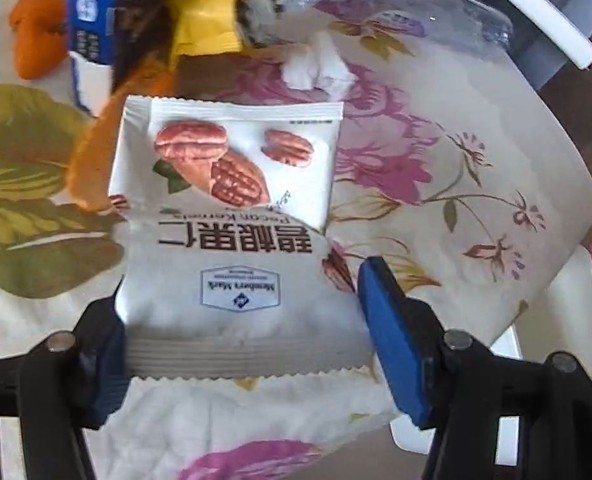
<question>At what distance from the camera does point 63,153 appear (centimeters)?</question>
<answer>About 17.0 cm.</answer>
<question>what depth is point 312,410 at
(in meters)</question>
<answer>About 0.173 m.</answer>
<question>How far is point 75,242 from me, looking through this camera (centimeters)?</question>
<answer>Maybe 15.9 cm.</answer>
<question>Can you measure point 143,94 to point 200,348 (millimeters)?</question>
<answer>Close to 139 mm.</answer>
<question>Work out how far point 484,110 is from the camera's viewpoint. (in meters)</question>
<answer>Approximately 0.332 m.</answer>
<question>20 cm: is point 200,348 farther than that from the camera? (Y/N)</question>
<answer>N</answer>
